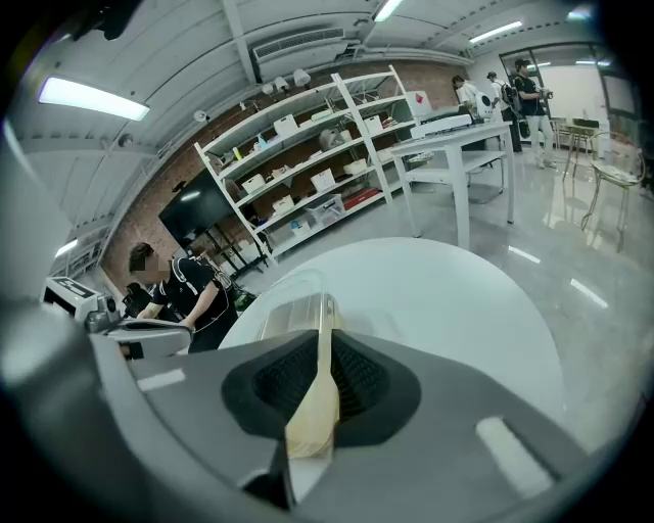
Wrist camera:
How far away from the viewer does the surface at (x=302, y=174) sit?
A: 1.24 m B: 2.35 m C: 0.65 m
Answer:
B
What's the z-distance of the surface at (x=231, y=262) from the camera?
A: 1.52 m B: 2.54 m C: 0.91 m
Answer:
B
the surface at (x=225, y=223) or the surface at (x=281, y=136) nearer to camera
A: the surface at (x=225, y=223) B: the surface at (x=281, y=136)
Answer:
B
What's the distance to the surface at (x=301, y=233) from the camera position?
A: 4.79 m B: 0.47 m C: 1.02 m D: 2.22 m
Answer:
D
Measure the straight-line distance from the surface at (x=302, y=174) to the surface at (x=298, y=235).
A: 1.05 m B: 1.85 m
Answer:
A
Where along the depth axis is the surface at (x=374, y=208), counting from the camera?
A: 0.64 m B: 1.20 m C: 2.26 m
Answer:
C
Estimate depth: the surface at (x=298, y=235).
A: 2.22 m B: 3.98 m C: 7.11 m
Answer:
A
